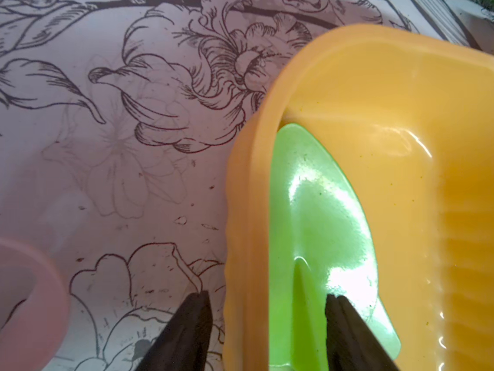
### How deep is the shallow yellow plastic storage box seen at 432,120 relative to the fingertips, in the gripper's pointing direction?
3.3 in

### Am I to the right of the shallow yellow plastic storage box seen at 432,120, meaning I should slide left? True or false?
False

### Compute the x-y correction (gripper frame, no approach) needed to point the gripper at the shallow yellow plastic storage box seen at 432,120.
3.4 in to the right; 1.1 in up

